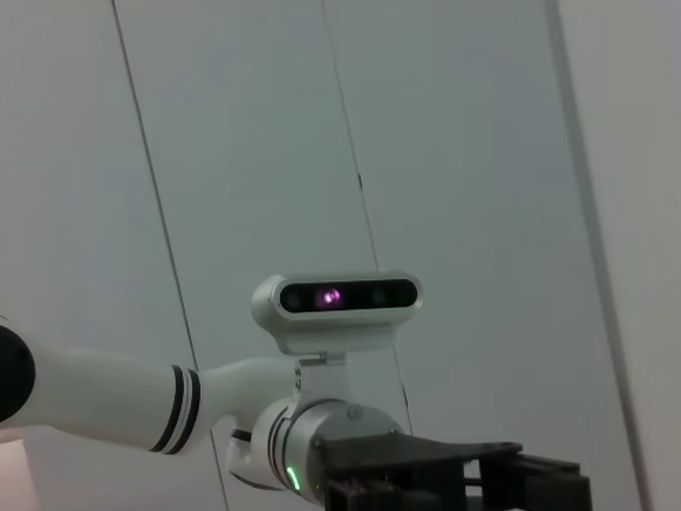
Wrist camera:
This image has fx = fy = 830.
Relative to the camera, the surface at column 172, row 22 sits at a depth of 57.0 inches.
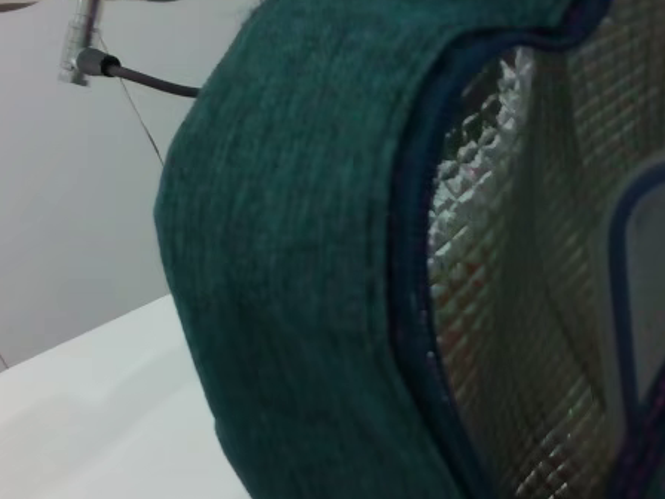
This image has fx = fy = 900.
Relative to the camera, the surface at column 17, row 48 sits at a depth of 51.2 inches.
